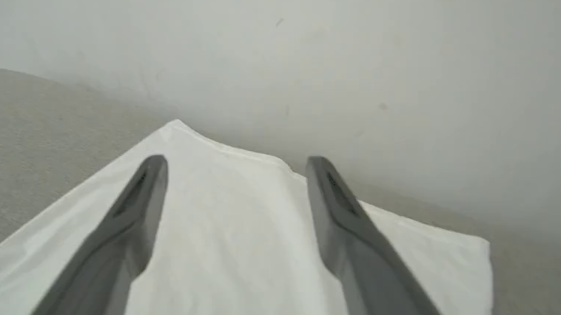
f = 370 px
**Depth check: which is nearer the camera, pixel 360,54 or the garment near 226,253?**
the garment near 226,253

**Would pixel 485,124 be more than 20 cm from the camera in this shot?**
yes

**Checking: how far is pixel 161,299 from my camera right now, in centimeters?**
26.3 cm

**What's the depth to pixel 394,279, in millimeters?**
73 mm

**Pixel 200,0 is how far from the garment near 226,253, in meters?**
0.348 m

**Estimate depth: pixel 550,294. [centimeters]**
33.5 cm

